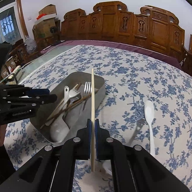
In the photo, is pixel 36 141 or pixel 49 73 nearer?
pixel 36 141

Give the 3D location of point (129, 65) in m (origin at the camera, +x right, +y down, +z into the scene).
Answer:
(0.157, -0.141, 0.391)

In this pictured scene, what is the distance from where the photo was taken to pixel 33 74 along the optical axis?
17.53 inches

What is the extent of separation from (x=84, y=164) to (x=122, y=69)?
0.36 metres

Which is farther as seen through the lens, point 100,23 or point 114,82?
point 100,23

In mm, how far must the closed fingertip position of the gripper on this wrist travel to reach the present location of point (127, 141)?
108

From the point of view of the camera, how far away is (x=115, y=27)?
968 mm

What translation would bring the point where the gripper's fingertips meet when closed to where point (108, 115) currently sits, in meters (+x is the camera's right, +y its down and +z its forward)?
(0.037, 0.009, 0.101)

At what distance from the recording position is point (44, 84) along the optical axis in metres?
0.36

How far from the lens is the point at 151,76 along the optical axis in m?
0.33

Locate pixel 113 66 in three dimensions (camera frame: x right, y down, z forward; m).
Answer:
(0.079, -0.132, 0.390)

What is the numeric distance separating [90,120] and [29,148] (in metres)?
0.21

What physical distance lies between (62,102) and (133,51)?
89.2 cm

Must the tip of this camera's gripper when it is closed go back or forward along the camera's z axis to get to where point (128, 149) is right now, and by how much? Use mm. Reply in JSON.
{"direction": "back", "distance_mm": 59}

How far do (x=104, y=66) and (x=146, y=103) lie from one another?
0.820 ft

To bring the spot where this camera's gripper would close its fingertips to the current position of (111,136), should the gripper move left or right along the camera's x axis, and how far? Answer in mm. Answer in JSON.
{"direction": "right", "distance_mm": 40}

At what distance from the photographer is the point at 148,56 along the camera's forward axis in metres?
0.74

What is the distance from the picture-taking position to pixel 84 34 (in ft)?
4.15

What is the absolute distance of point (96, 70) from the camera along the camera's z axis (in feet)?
1.25

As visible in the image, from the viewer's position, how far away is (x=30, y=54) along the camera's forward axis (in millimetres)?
1251

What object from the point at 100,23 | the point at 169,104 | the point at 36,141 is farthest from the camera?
the point at 100,23

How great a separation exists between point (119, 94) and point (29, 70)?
25.13 inches

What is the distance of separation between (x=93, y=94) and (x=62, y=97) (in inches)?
6.44

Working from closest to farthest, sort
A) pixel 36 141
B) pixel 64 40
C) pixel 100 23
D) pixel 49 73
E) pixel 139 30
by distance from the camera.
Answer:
pixel 36 141 → pixel 49 73 → pixel 139 30 → pixel 100 23 → pixel 64 40

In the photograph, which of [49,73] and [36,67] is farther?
[36,67]

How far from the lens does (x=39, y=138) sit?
19.2 cm

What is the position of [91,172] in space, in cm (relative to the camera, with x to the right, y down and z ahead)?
(-0.6, 15.5, 13.7)
